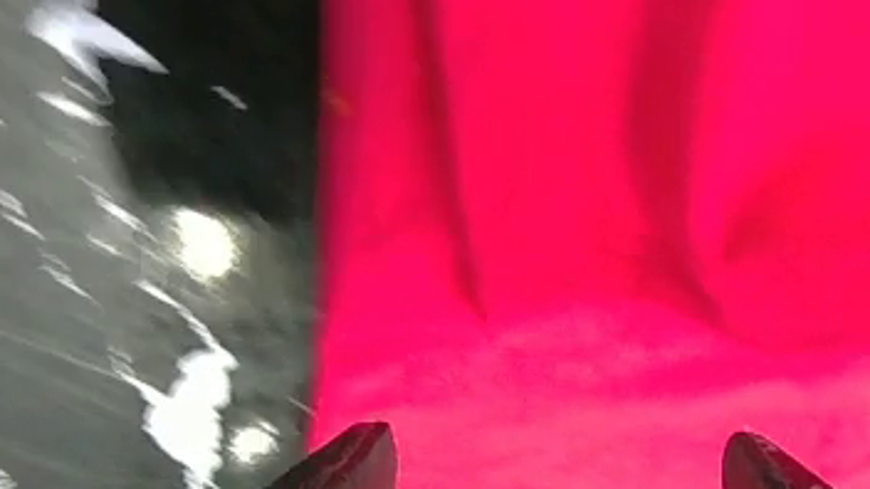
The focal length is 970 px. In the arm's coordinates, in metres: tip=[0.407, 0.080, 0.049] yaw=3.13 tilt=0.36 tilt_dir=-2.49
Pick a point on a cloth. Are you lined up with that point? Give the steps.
Cloth: pixel (858, 92)
Spot straight below the gripper: (511, 331)
Error right in the picture ≈ 0.062 m
Error up in the picture ≈ 0.040 m
Picture right, in the arm's axes = (cos(yaw), sin(yaw)) = (cos(3.13), sin(3.13)) = (-1.000, 0.012)
Picture up, in the arm's axes = (-sin(yaw), cos(yaw)) = (-0.012, -1.000)
Move = error right × picture right + error up × picture up = 0.062 × (-1.000, 0.012) + 0.040 × (-0.012, -1.000) = (-0.062, -0.039) m
Goal = tip + move = (0.407, 0.080) + (-0.062, -0.039) = (0.345, 0.041) m
Length of the move = √((-0.062)² + (-0.039)²) = 0.073 m
Lined up (within 0.02 m)? 0.073 ≥ 0.02, so no
